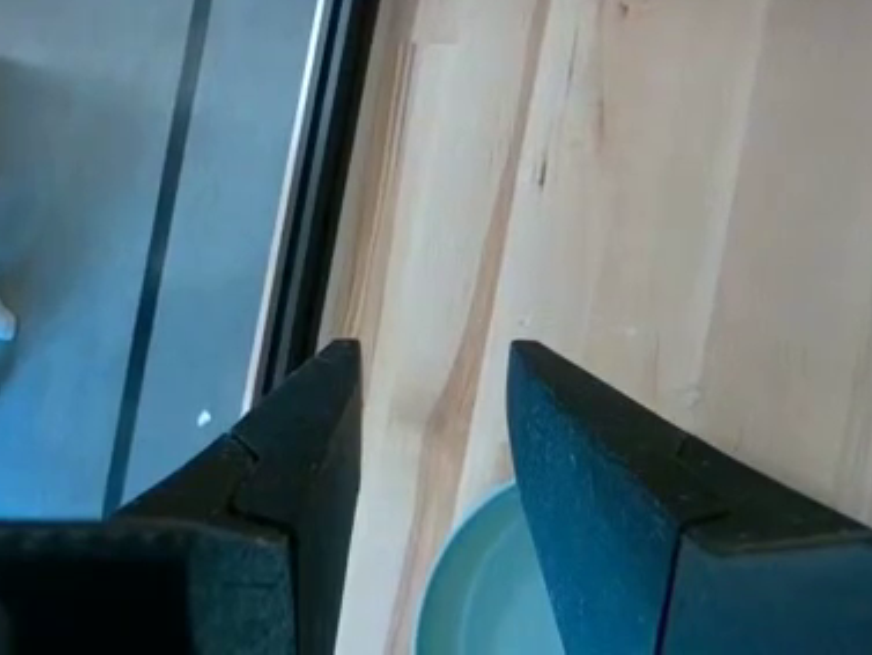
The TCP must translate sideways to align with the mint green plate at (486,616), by 4cm to the right.
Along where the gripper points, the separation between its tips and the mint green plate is 14cm.
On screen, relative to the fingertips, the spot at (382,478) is lower.
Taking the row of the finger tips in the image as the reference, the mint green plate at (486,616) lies below it.
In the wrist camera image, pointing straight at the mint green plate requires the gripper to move down.
